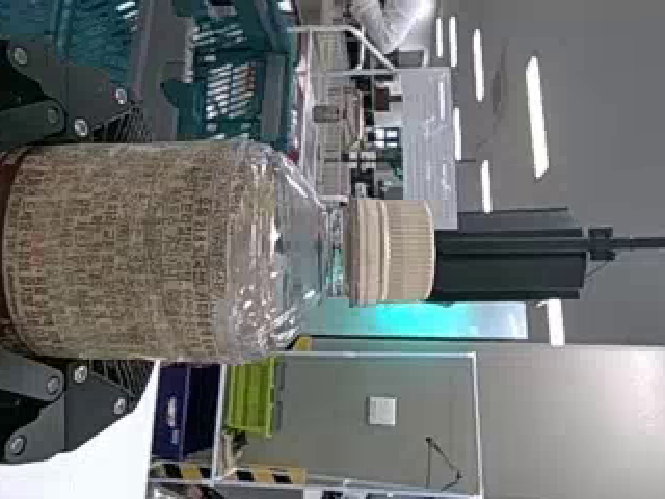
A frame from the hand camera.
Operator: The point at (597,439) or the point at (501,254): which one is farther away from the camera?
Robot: the point at (597,439)
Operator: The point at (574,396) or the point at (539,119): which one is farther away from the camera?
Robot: the point at (539,119)
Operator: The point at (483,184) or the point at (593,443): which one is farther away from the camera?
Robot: the point at (483,184)
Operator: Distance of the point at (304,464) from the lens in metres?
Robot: 2.17 m
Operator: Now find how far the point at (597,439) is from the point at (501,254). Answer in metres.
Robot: 1.13 m
